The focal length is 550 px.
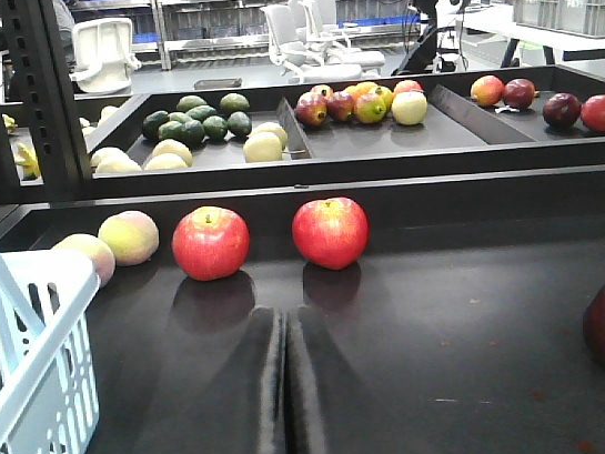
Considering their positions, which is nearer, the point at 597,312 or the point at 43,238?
the point at 597,312

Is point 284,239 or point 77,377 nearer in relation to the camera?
point 77,377

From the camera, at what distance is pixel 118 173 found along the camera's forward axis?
0.90 m

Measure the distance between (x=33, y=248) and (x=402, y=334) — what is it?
52.4 centimetres

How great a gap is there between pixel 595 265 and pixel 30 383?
63.4cm

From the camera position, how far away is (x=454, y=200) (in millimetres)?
805

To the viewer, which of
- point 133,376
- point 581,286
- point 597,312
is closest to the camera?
point 597,312

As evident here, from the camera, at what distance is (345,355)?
552mm

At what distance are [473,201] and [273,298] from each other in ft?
1.12

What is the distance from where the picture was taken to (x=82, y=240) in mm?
673

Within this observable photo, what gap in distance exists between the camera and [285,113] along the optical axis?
1381 mm

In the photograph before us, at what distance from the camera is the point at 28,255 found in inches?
17.84

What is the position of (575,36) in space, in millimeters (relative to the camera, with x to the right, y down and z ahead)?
(1003, -705, 2050)

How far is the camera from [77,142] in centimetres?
82.7

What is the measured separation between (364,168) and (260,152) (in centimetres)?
22.1

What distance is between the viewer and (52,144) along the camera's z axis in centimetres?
78.0

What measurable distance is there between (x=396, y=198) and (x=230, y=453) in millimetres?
751

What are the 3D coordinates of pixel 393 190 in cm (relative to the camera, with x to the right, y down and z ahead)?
(13.1, -5.3, 79.3)

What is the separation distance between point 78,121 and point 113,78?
2.72 meters

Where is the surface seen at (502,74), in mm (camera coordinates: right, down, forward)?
(542, -414, 1506)

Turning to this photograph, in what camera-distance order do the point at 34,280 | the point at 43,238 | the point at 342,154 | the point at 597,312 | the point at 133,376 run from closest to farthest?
the point at 34,280 → the point at 597,312 → the point at 133,376 → the point at 43,238 → the point at 342,154

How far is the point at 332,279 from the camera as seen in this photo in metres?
0.69
